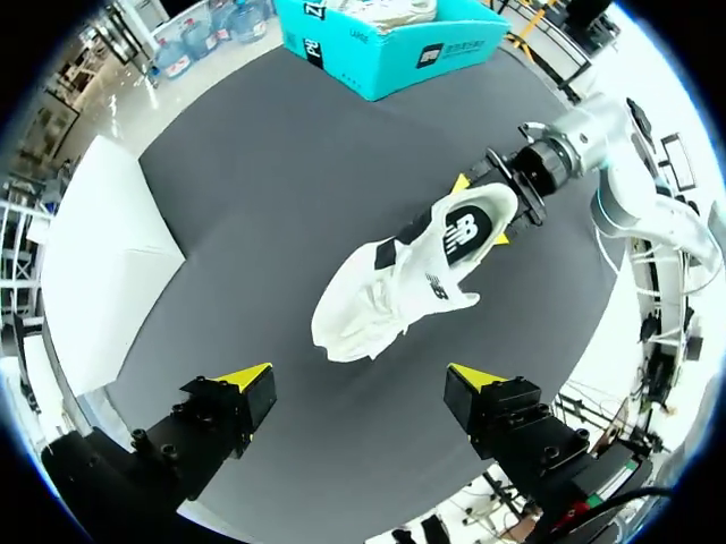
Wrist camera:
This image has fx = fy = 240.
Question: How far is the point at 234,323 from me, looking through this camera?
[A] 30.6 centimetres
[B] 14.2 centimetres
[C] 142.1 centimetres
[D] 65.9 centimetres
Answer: [A]

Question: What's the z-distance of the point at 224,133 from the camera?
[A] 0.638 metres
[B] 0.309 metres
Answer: [B]

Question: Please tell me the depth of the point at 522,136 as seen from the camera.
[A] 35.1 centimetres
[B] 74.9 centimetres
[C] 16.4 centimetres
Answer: [A]

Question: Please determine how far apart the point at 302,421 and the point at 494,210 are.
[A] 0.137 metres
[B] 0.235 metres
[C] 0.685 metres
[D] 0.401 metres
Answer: [D]

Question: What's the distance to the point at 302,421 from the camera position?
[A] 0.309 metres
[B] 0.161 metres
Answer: [A]

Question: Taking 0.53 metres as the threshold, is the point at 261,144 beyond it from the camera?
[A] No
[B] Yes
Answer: [A]

